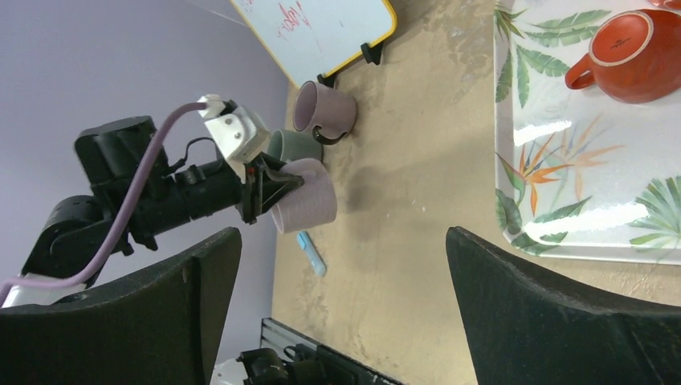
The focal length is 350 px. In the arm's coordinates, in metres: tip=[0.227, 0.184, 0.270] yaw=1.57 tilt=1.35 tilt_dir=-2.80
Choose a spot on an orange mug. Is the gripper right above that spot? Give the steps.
Orange mug: pixel (630, 66)
Where the gripper would land: (596, 260)
Error right in the image ≈ 0.060 m
Error up in the image ≈ 0.128 m
Image right, in the arm's axes = (cos(yaw), sin(yaw)) = (cos(1.57), sin(1.57)) = (0.001, 1.000)
Image up, in the arm's axes = (-sin(yaw), cos(yaw)) = (-1.000, 0.001)
Move = error right × image right + error up × image up = 0.060 × (0.001, 1.000) + 0.128 × (-1.000, 0.001) = (-0.128, 0.060) m
Target = tip + move = (0.227, 0.184) + (-0.128, 0.060) = (0.099, 0.244) m
Distance to move = √((-0.128)² + 0.060²) = 0.141 m
Lined up (within 0.02 m)? 0.141 ≥ 0.02, so no
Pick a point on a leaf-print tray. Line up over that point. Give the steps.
Leaf-print tray: pixel (587, 160)
Where the gripper would land: (596, 260)
Error right in the image ≈ 0.005 m (measured parallel to the ground, though from here the point appears left of the landing spot)
Error up in the image ≈ 0.087 m
Image right, in the arm's axes = (cos(yaw), sin(yaw)) = (cos(1.57), sin(1.57)) = (0.001, 1.000)
Image up, in the arm's axes = (-sin(yaw), cos(yaw)) = (-1.000, 0.001)
Move = error right × image right + error up × image up = 0.005 × (0.001, 1.000) + 0.087 × (-1.000, 0.001) = (-0.087, 0.005) m
Target = tip + move = (0.227, 0.184) + (-0.087, 0.005) = (0.140, 0.189) m
Distance to move = √((-0.087)² + 0.005²) = 0.087 m
Lined up before moving (within 0.02 m)? 0.087 ≥ 0.02, so no
